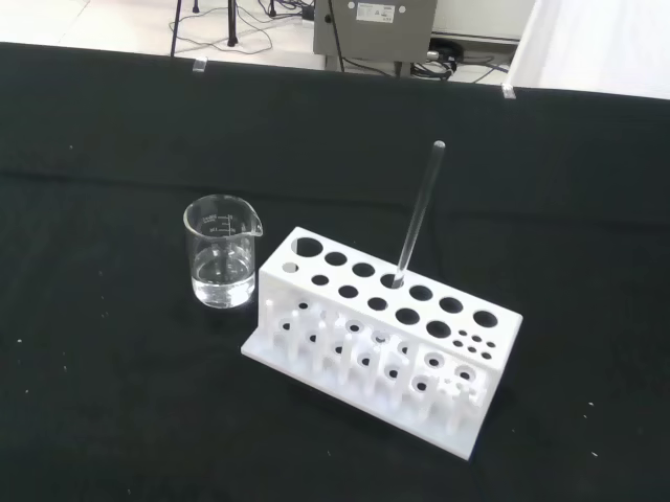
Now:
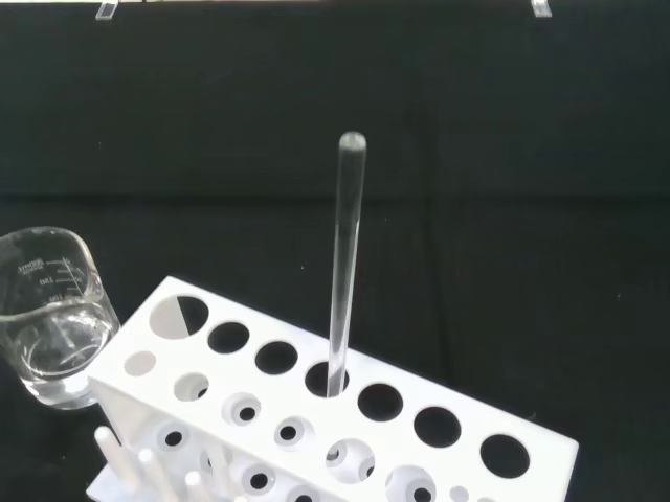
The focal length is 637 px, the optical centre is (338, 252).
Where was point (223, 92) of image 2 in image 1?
[292, 130]
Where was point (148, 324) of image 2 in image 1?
[290, 249]
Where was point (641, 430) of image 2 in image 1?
[559, 341]
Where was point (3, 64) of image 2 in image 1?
[133, 97]
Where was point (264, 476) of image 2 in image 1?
[341, 348]
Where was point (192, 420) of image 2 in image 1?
[323, 294]
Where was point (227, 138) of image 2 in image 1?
[298, 161]
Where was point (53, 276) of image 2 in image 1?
[218, 227]
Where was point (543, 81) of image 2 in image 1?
[509, 141]
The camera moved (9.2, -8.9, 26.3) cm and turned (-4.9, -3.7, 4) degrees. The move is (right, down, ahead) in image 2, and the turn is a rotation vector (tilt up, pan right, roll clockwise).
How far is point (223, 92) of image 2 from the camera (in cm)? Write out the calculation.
Same point in image 1: (292, 130)
Lens distortion: small
Corrected for the turn = (292, 130) rotated by (4.9, 3.7, -4) degrees = (322, 75)
Shift in x = 322 - 223 = 99 px
Pixels from centre = 322 - 338 = -16 px
Depth = (focal length * move right - pixels from centre * move ahead) / shift = (637 * 9.2 - (-16) * 26.3) / 99 = (5860.4 - (-420.8)) / 99 = 6281.2 / 99 = 63.4 cm
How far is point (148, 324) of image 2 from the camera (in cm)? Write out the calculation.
Same point in image 1: (290, 249)
Lens distortion: small
Corrected for the turn = (290, 249) rotated by (4.9, 3.7, -4) degrees = (329, 196)
Shift in x = 329 - 148 = 181 px
Pixels from centre = 329 - 338 = -9 px
Depth = (focal length * move right - pixels from centre * move ahead) / shift = (637 * 9.2 - (-9) * 26.3) / 181 = (5860.4 - (-236.7)) / 181 = 6097.1 / 181 = 33.7 cm
